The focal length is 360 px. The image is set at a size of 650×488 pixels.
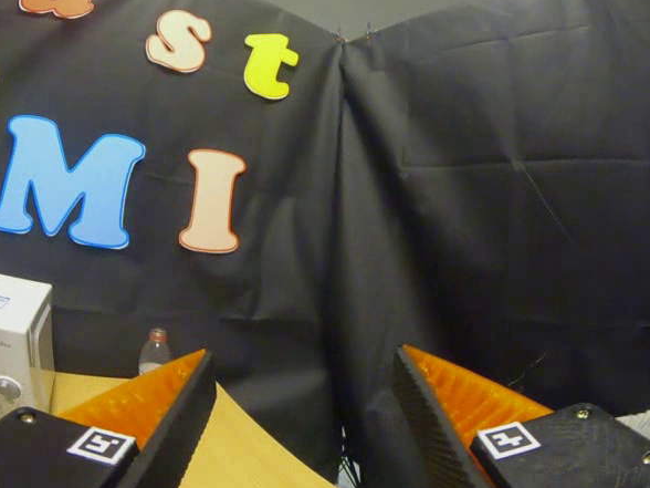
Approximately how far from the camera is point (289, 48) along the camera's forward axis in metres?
1.03

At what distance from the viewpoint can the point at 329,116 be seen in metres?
1.08

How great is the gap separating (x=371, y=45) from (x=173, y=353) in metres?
1.25

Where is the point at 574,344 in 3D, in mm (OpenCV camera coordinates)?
(501, 245, 561)

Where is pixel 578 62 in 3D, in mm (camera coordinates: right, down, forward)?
(562, -413, 520)

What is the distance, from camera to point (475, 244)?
2.395 ft

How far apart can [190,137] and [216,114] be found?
0.374 ft

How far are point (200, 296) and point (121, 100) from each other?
0.62 meters

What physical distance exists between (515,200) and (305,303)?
64.1 cm

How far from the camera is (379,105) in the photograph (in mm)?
961

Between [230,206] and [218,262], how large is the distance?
18.0cm

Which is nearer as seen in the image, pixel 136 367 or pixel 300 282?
pixel 136 367

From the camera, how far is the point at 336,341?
94.0 centimetres

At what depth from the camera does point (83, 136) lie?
66.3 centimetres

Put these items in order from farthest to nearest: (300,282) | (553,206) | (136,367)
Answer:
(300,282), (136,367), (553,206)

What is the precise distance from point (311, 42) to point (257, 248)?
83.9 centimetres

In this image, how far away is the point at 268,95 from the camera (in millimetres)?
993

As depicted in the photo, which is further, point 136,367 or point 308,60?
point 308,60

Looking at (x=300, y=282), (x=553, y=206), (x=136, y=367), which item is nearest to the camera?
(x=553, y=206)

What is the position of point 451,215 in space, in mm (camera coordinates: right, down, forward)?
(292, -69, 777)

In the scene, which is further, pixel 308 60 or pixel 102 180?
pixel 308 60

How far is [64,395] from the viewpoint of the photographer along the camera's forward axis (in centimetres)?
53.0

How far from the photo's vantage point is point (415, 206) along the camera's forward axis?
2.795 ft
